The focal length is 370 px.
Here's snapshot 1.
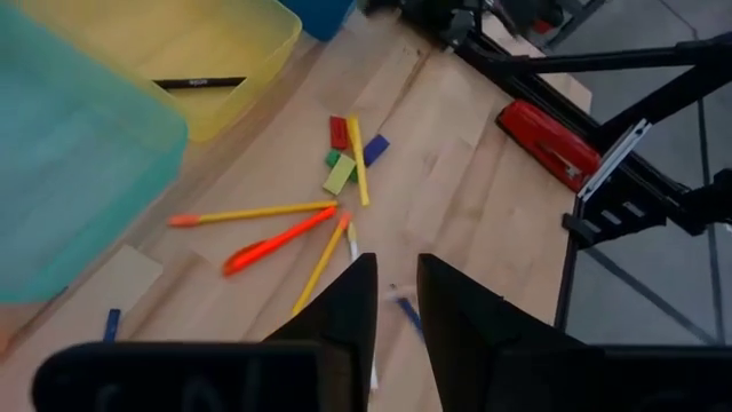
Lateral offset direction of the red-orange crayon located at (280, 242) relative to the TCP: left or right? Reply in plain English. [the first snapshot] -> The side of the gripper that the red-orange crayon located at (280, 242) is on is the left.
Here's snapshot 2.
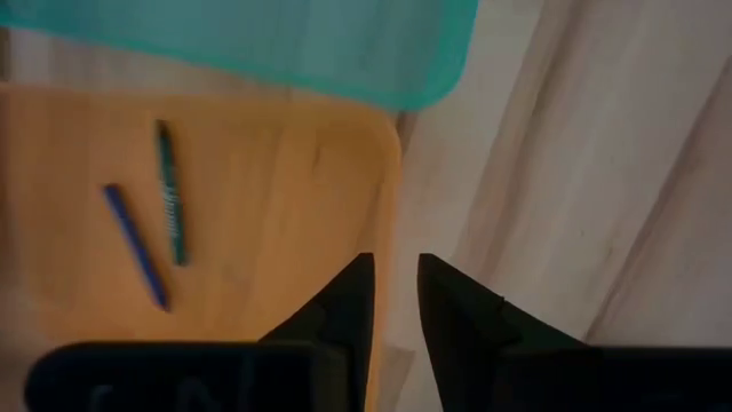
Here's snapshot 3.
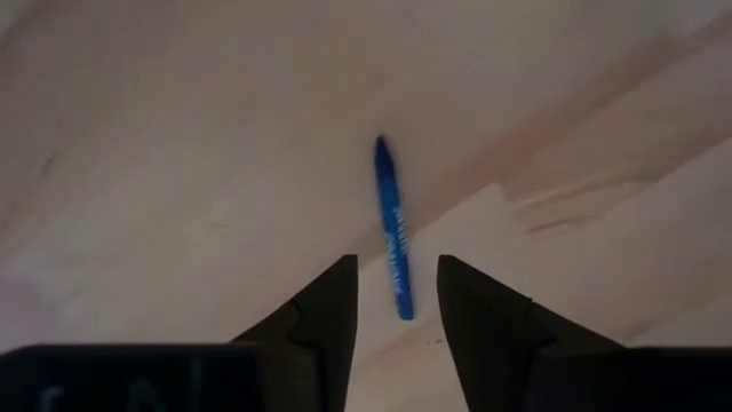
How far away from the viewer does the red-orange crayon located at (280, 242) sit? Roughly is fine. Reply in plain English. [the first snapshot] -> Relative to the camera, the red-orange crayon located at (280, 242) sits at a depth of 381 millimeters.
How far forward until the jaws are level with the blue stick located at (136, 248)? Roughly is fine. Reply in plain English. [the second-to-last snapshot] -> The along-axis distance from the fingertips to the blue stick located at (136, 248) works out to 107 millimeters.
